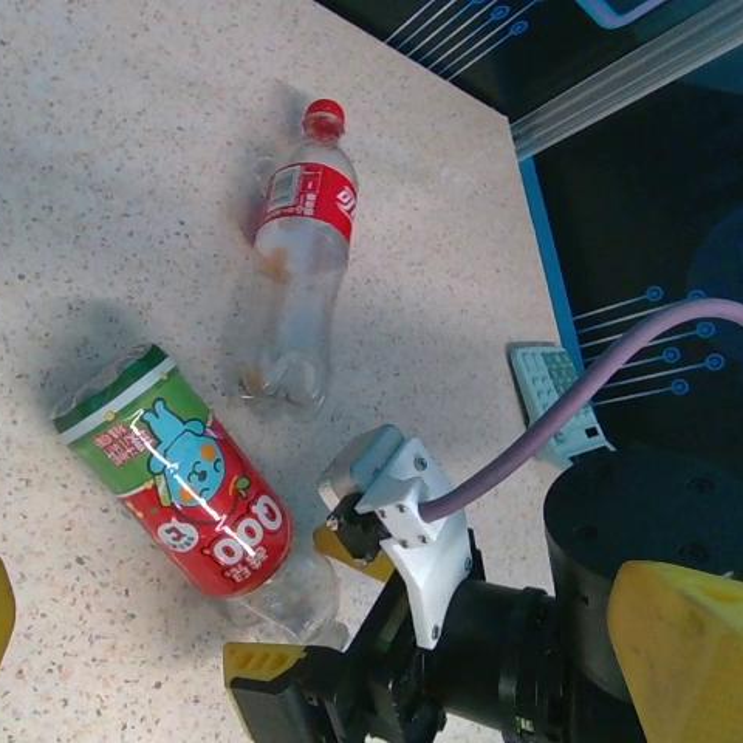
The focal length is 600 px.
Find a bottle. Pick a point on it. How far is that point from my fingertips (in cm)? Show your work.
Where the fingertips would meet: at (308, 592), depth: about 9.3 cm
Bottle: at (308, 209), depth: about 37.6 cm
Ahead = object depth - fingertip depth = 37.6 - 9.3 = 28.3 cm
Right of the fingertips: about 0.4 cm
Down from the fingertips: about -13.5 cm
Straight-line distance = sqrt(ahead^2 + right^2 + down^2) = sqrt(28.3^2 + 0.4^2 + (-13.5)^2) = 31.4 cm
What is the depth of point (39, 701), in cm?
26.1
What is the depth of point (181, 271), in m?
0.37
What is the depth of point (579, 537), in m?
0.18
